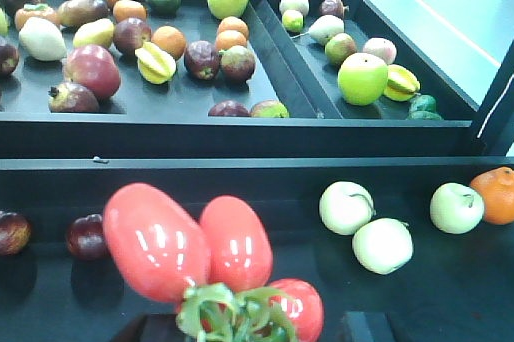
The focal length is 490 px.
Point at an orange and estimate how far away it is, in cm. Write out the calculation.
Location: (500, 185)
Opposite edges: (491, 170), (512, 221)
Size in the image = sqrt((512 - 491)**2 + (221 - 170)**2) = 55 px
Real size ~ 9.4 cm
Distance = focal length * real size / size in the image = 490 * 9.4 / 55 = 83.7 cm
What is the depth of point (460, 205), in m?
0.785
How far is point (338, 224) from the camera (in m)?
0.755
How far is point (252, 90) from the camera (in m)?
1.099
